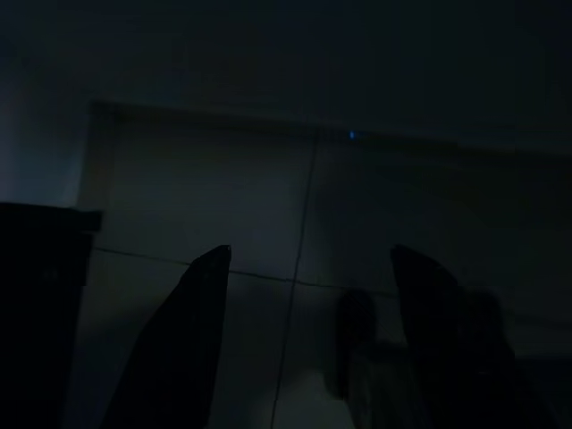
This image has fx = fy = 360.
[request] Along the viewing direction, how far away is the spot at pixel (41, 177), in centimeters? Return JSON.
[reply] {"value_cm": 51.2}
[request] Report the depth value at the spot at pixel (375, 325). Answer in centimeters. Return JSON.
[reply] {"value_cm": 64.3}
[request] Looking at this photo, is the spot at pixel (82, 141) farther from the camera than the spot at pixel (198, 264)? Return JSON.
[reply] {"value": true}
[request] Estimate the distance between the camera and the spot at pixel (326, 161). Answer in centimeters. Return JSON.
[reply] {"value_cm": 66.2}
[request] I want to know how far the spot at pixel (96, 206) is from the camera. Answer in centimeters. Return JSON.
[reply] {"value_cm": 65.5}
